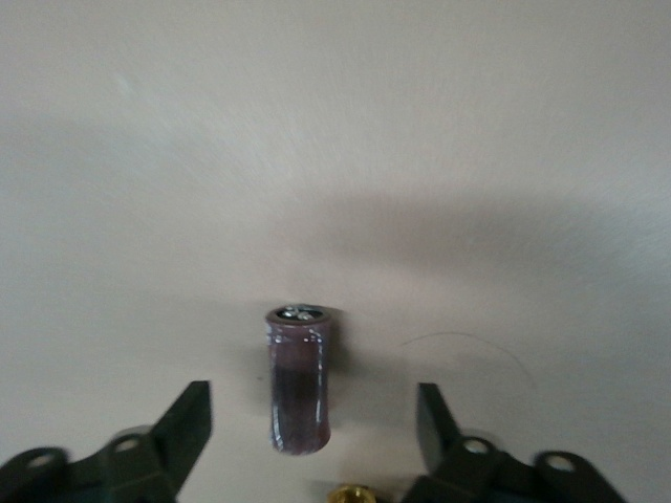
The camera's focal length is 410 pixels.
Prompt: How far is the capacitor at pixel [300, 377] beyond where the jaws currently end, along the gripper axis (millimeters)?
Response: Something like 12mm.

